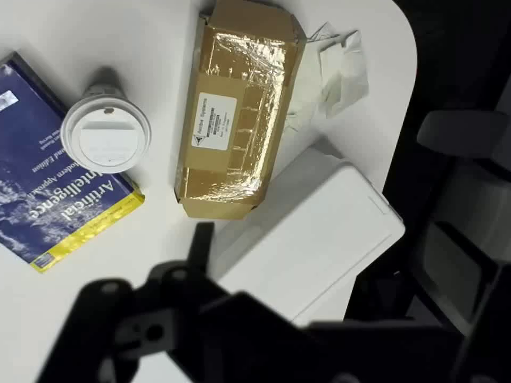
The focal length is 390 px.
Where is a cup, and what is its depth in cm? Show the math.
Location: (105, 135)
Endpoints: (75, 103), (136, 164)
Size in the image = √((136 − 75)² + (164 − 103)²) = 86 px
True size ≈ 9.0 cm
Depth = focal length × true size / size in the image = 390 × 9.0 / 86 = 40.8 cm
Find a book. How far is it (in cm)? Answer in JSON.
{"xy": [14, 175], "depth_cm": 49.6}
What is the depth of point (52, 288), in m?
0.64
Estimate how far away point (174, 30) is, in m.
0.51
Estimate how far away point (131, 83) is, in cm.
52.6
